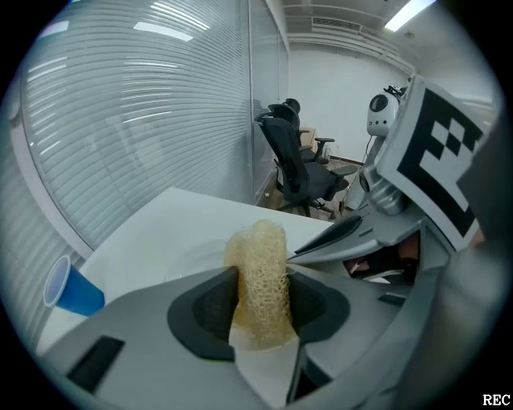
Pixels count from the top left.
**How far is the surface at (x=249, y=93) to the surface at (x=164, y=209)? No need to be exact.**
946 mm

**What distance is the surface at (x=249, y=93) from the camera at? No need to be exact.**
689 mm

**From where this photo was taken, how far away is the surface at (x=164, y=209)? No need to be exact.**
227 mm

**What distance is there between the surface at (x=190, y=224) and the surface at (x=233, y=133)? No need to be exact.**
699 mm

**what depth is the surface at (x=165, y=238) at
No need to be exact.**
172 mm

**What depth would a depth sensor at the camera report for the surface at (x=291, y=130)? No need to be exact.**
528 mm

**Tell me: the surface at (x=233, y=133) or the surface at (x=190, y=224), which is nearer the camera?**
the surface at (x=190, y=224)

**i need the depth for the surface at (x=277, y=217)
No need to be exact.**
212 mm

